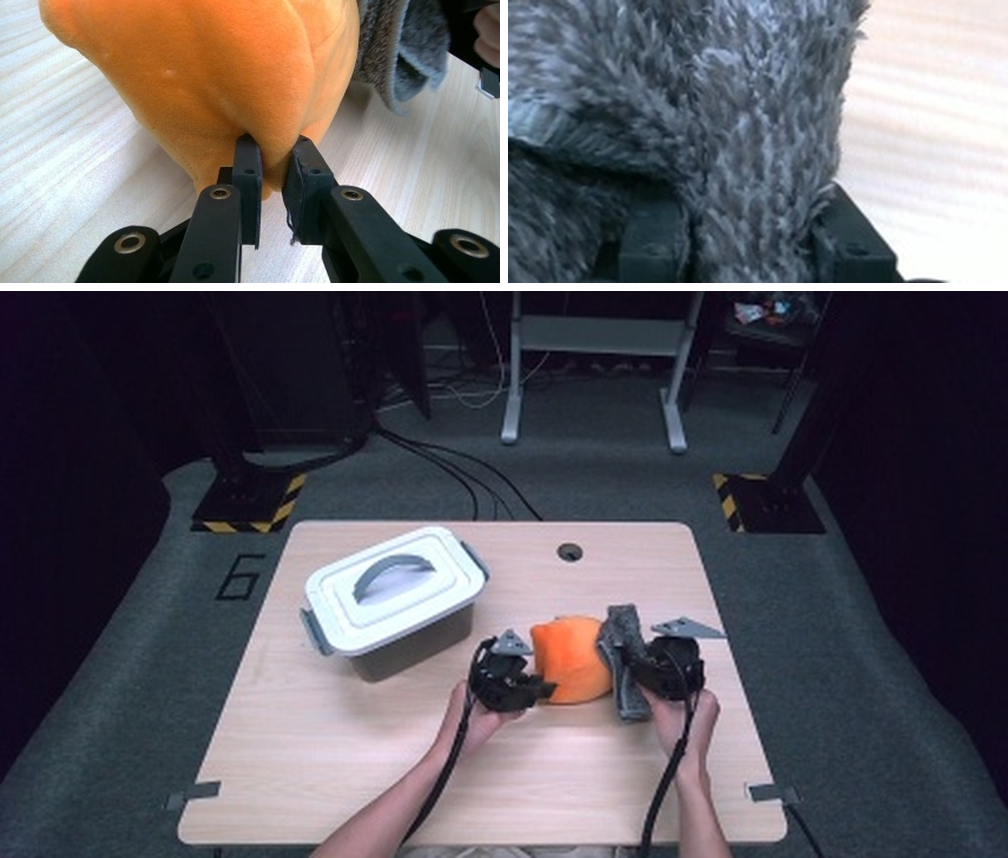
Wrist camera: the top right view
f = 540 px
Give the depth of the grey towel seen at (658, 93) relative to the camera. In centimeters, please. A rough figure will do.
9 cm
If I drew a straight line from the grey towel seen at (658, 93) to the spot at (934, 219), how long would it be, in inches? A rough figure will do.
6 in
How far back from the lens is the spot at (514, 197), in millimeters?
89 mm
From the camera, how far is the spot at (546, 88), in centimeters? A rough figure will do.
8 cm
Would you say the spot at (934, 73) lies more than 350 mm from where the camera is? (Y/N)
N
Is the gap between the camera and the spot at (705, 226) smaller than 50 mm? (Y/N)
N
